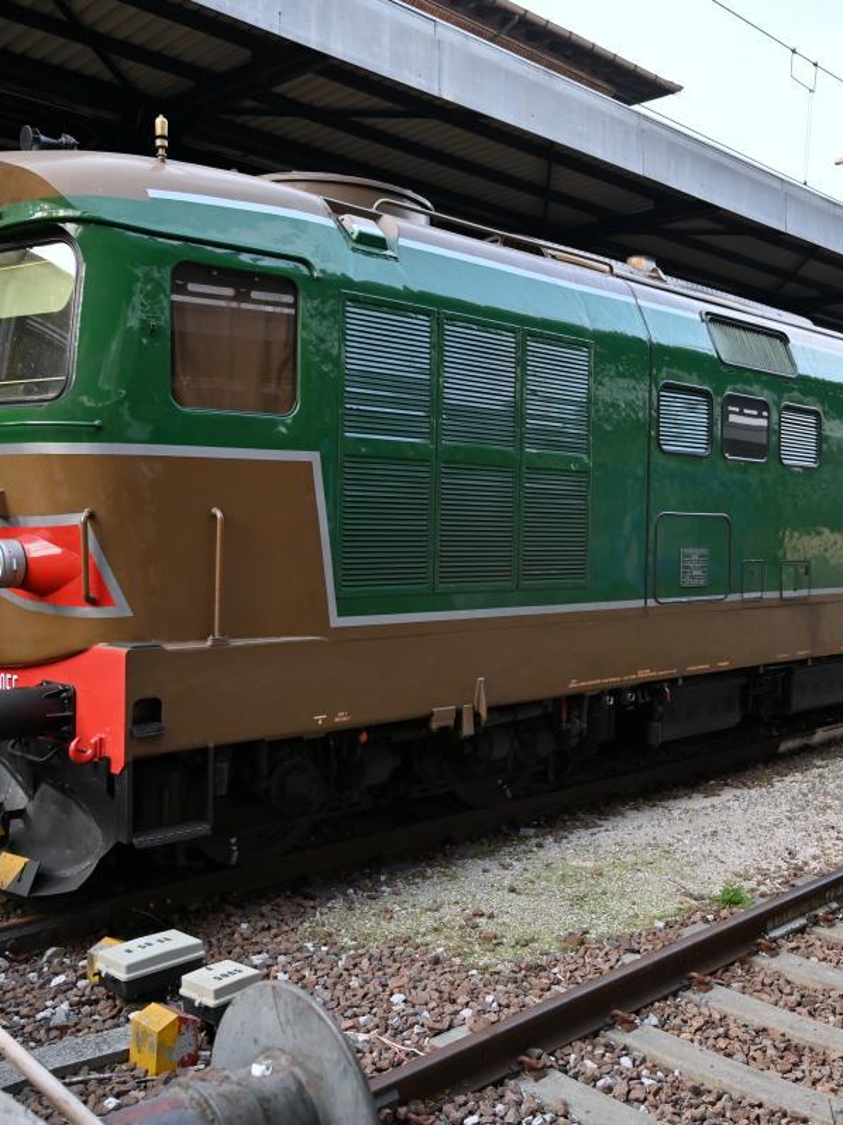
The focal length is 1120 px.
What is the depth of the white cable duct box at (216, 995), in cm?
412.1
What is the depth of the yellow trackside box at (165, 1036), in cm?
396.5
